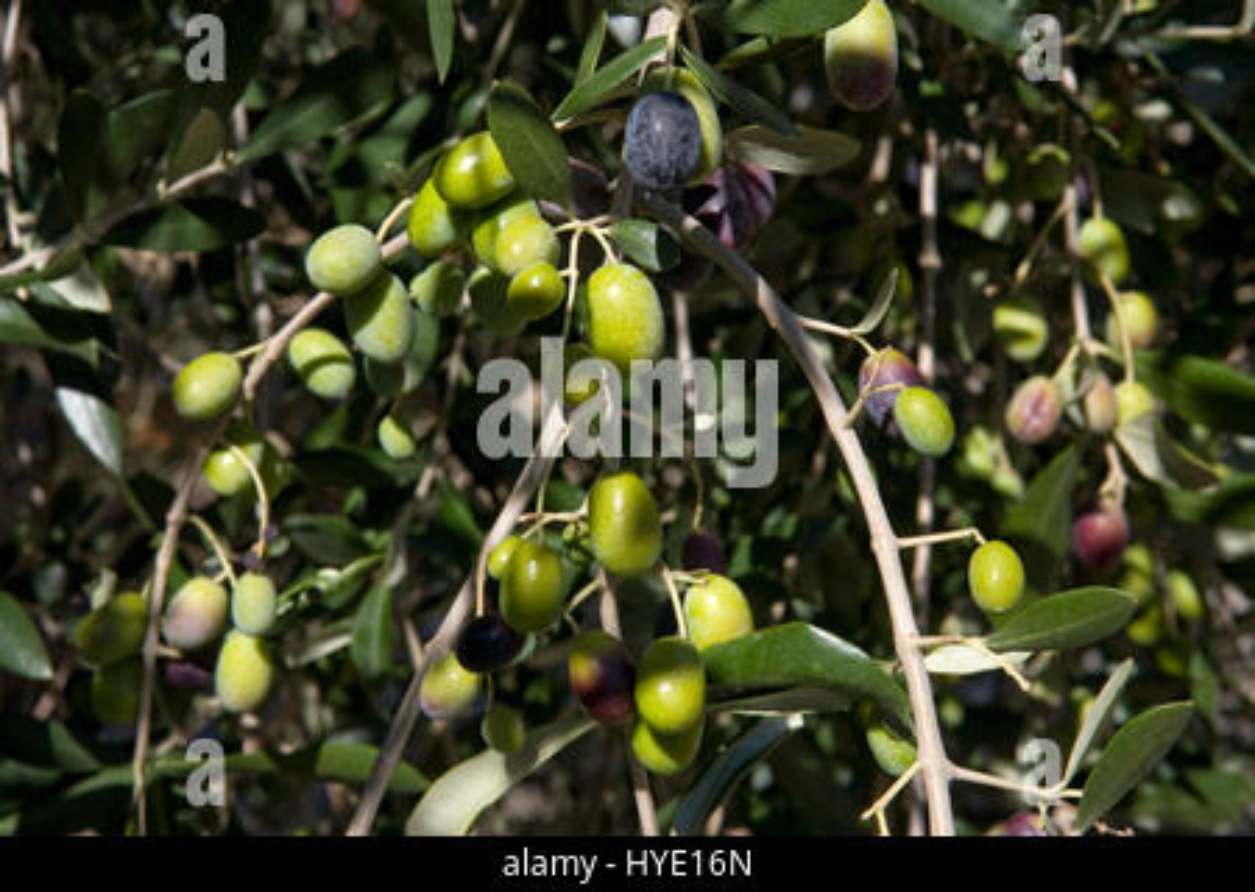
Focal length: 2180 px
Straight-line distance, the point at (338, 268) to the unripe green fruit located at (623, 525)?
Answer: 90 mm
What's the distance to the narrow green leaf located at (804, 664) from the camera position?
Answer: 449 mm
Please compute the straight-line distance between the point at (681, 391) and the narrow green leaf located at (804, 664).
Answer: 120 mm
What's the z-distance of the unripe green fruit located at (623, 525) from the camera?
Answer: 449 mm
